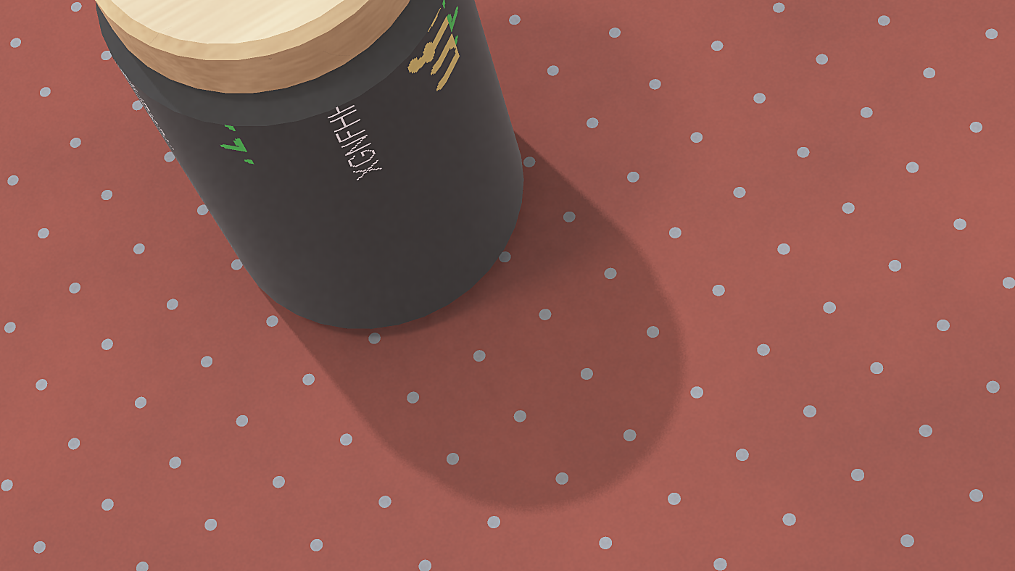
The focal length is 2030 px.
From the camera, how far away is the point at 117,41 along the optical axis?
361 mm

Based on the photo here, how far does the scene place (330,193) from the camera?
1.234 feet

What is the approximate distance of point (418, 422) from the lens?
42.9cm

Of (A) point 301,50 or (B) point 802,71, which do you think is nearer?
(A) point 301,50

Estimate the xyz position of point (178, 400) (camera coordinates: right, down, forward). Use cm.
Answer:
(-7.1, 2.5, 43.9)

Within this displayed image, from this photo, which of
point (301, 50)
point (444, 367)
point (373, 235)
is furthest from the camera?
point (444, 367)

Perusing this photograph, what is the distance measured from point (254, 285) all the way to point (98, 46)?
0.252ft

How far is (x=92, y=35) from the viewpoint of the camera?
0.482 m

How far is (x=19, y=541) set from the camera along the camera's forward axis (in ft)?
1.414

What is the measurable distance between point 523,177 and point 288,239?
0.219ft

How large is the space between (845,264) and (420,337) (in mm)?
92

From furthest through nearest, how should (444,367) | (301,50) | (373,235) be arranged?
(444,367), (373,235), (301,50)

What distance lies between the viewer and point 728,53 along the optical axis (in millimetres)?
454

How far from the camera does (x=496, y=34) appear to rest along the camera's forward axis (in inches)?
18.33

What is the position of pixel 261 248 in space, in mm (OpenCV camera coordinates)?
(-49, -7, 405)

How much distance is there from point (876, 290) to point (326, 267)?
0.116 meters

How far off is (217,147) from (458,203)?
0.059 m

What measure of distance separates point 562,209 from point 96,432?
0.112 m

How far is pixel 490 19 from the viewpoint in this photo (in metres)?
0.467

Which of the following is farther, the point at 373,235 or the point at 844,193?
the point at 844,193

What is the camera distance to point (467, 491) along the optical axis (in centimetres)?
42.1

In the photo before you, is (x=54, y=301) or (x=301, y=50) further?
(x=54, y=301)

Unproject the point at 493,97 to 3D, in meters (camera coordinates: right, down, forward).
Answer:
(-0.003, -0.037, 0.403)
